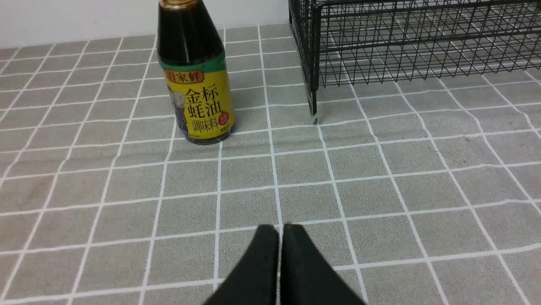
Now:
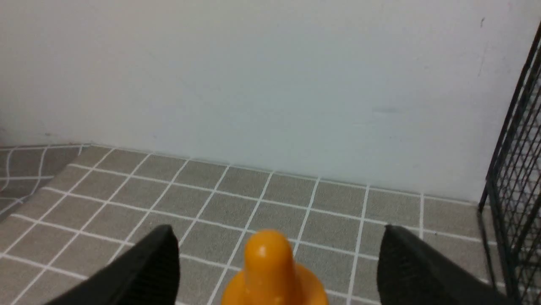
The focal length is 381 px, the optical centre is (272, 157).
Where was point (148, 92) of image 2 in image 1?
out of view
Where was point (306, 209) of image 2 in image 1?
hidden
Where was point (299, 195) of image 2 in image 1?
hidden
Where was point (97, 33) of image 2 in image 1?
out of view
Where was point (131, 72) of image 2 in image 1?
out of view
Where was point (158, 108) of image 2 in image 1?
out of view
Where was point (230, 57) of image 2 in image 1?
out of view
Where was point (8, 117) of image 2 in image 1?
out of view
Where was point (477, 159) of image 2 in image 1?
out of view
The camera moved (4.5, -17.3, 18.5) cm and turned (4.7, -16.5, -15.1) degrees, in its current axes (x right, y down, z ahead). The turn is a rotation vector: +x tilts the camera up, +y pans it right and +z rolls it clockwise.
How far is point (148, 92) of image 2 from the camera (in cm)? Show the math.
Same point in image 1: out of view, so can't triangulate
Depth ≈ 40.1 cm
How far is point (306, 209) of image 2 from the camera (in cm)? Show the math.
Same point in image 1: hidden, so can't triangulate
Depth ≈ 37.1 cm
